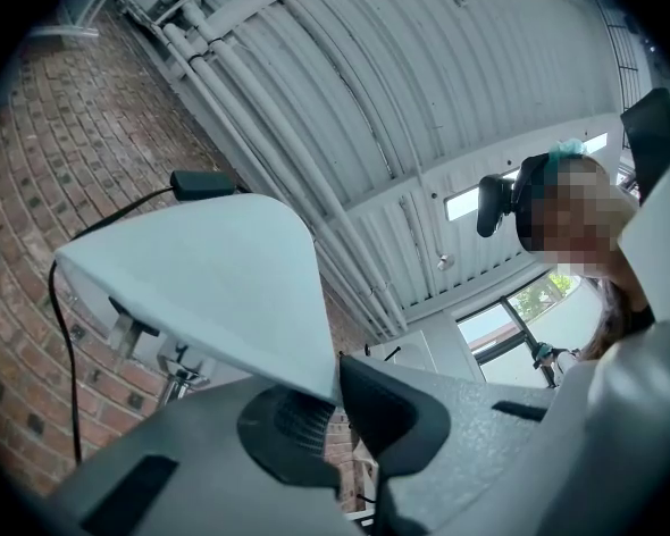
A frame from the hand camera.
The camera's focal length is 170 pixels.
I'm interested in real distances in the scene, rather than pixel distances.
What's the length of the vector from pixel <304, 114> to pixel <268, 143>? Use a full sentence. A string stretched from pixel <304, 114> to pixel <268, 143> would measure 0.49 m.
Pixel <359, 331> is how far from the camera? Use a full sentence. The depth at pixel <359, 331> is 1.80 m.
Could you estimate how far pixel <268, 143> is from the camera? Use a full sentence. In this image, the depth of pixel <268, 143> is roughly 0.87 m.
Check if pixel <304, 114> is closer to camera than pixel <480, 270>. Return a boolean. true
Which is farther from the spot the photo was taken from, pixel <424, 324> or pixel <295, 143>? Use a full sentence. In this photo, of pixel <424, 324> and pixel <295, 143>, the more distant one is pixel <424, 324>.
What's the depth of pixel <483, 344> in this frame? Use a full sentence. The camera is separated from pixel <483, 344> by 1.93 m.
